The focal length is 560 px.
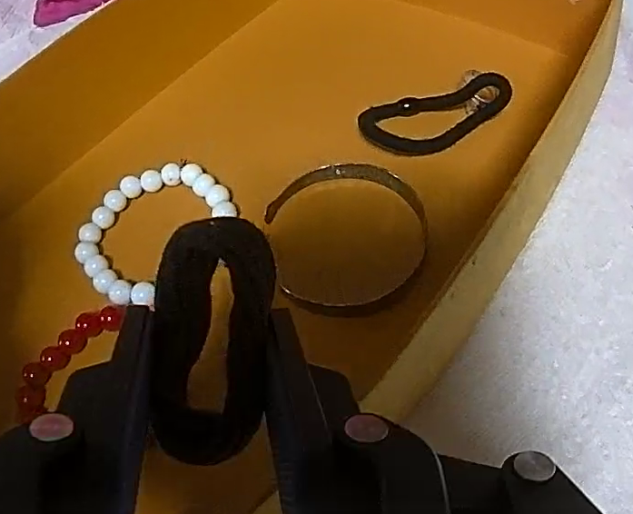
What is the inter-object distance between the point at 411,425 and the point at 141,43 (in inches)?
8.19

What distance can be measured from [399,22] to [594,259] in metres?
0.16

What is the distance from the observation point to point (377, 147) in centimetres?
22.6

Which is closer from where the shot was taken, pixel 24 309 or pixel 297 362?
pixel 297 362

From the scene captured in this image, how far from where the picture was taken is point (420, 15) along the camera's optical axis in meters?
0.28

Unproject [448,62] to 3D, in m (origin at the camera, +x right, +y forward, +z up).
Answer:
(0.067, 0.254, 0.091)

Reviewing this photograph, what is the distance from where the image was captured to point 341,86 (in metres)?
0.25

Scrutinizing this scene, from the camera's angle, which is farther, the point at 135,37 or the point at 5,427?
the point at 135,37

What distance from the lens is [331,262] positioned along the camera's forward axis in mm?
197

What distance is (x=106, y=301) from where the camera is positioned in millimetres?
197

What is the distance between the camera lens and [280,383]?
96mm

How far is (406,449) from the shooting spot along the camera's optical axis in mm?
79

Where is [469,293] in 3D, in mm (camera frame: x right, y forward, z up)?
(40, 143, -10)

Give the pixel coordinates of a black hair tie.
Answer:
[215,336]

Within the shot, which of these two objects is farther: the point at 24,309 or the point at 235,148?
the point at 235,148

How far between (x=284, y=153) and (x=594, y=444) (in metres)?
0.16

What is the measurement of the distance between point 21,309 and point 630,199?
0.25m

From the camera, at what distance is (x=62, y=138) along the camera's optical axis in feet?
0.78
